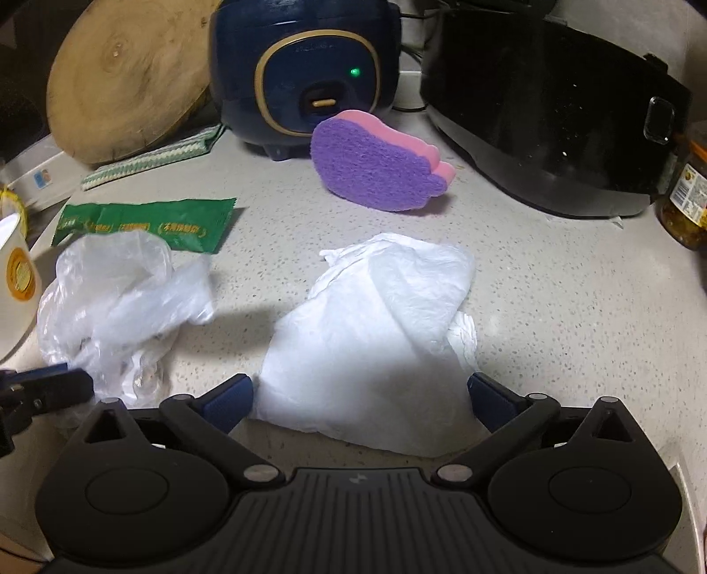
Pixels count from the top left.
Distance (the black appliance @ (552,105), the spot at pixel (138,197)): 430 millimetres.
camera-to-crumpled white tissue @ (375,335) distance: 165 millimetres.
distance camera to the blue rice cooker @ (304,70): 237 millimetres.
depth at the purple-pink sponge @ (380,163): 226 millimetres.
